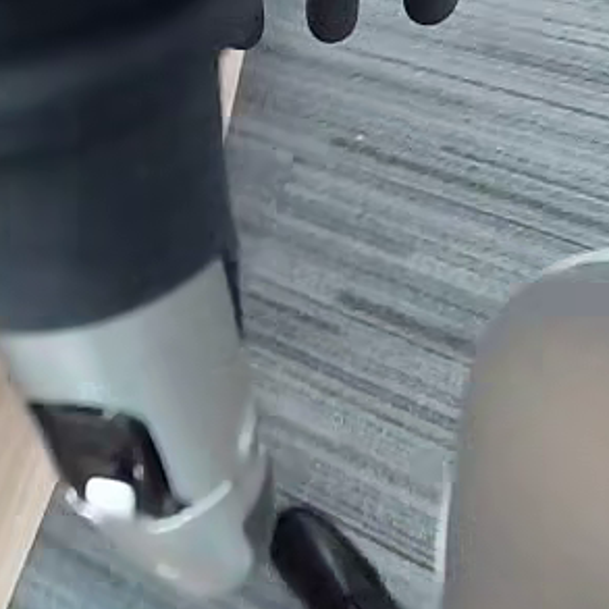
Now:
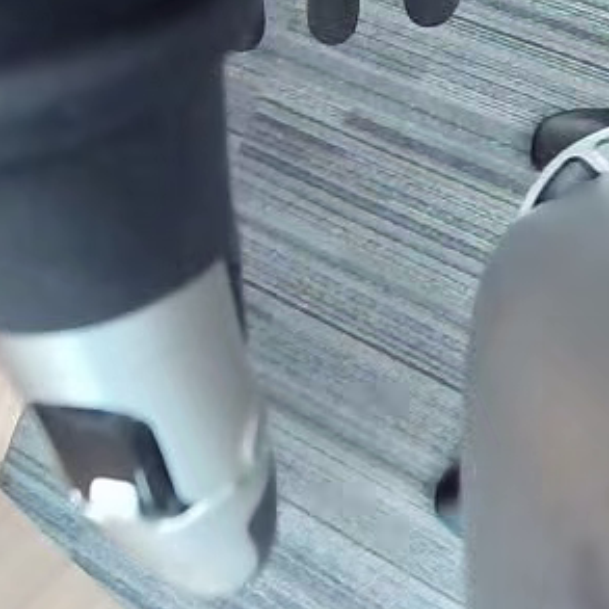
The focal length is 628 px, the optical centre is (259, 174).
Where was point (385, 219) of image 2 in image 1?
[384, 399]
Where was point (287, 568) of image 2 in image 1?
out of view
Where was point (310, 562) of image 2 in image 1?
out of view
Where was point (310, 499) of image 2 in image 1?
out of view
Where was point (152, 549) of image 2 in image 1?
on the gripper
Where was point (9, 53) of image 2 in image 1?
on the gripper
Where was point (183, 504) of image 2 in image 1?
on the gripper
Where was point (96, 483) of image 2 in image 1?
on the gripper
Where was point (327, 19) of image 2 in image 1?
on the gripper
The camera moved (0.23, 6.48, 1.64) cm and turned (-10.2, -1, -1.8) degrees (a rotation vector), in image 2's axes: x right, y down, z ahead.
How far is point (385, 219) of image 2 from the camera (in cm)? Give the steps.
Match in image 1: (384, 399)
Lens distortion: small
Without the rotation = (384, 399) rotated by (10.2, 1, 1.8) degrees = (384, 284)
Disparity in y = 284 - 219 = 65 px
Pixels from centre = 284 - 174 = 110 px
Depth = (focal length · move down - pixels from centre · move ahead) / disparity = (628 · 6.48 - 110 · 1.64) / 65 = (4069.44 - 180.4) / 65 = 3889.04 / 65 = 59.8 cm
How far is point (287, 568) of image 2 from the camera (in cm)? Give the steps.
Match in image 1: out of view, so can't triangulate
Depth by eye ≈ 63.6 cm
